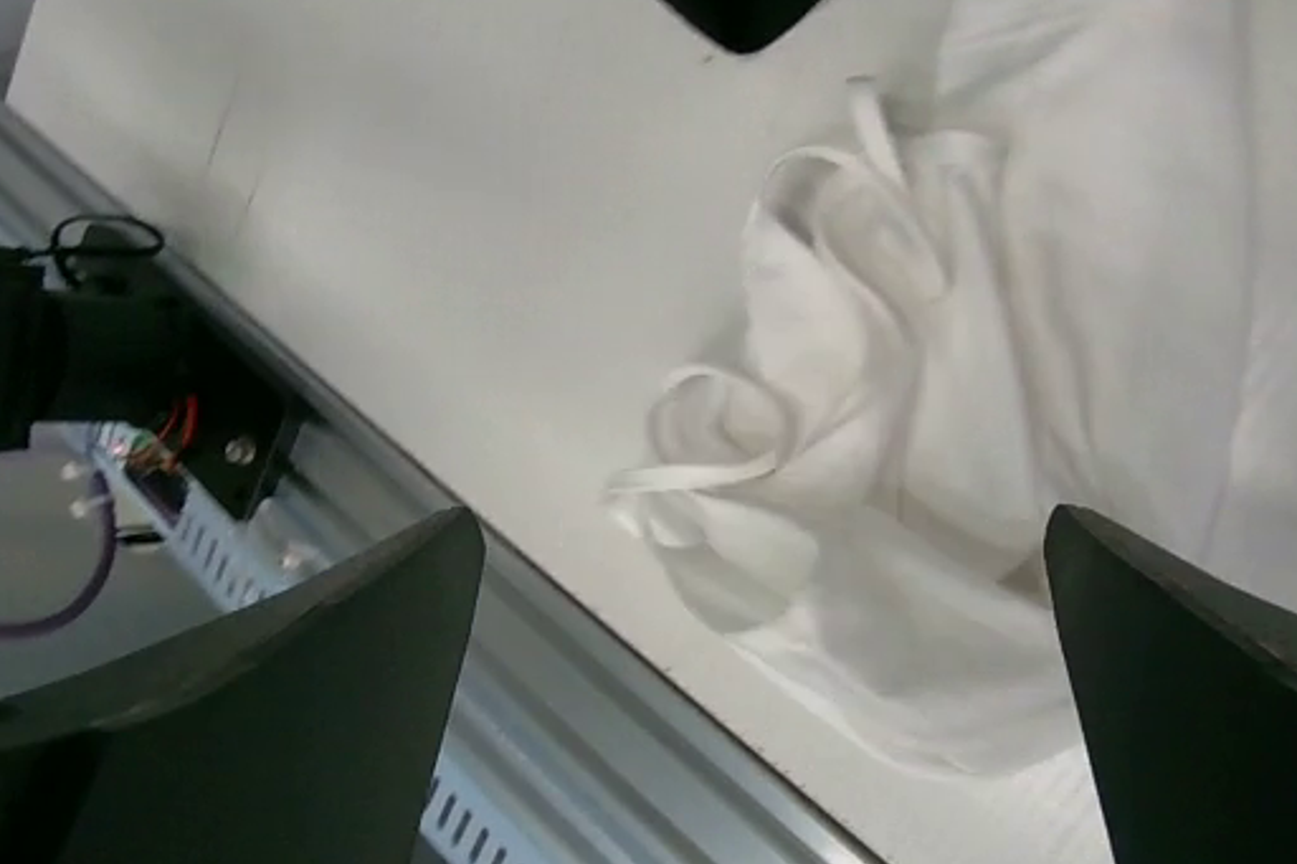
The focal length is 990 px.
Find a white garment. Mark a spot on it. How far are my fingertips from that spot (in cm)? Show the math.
Where the fingertips would meet: pixel (759, 538), depth ≈ 14.9 cm
White garment: pixel (999, 307), depth ≈ 30.2 cm
Ahead = object depth − fingertip depth = 30.2 − 14.9 = 15.3 cm
Right of the fingertips ≈ 7.2 cm
Down from the fingertips ≈ -5.2 cm
Distance = √(ahead² + right² + down²) = √(15.3² + 7.2² + (-5.2)²) = 17.7 cm
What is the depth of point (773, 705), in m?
0.338
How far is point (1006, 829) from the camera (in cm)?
30.0
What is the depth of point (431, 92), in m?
0.423
